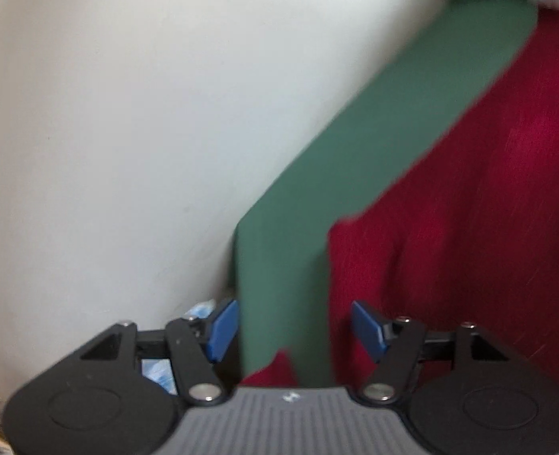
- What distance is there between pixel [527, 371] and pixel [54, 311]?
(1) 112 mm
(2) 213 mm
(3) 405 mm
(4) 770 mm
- 4
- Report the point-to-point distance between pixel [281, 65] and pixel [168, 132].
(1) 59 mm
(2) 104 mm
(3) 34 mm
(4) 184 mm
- 4
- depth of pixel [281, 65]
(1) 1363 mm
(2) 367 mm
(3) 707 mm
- 2
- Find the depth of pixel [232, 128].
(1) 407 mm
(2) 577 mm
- 1
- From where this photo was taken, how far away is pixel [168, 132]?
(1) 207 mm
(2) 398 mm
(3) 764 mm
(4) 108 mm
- 2
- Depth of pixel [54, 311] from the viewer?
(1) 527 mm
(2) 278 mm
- 1
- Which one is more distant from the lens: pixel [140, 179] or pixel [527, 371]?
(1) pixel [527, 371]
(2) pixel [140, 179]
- 2
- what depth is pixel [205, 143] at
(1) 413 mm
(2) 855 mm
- 1
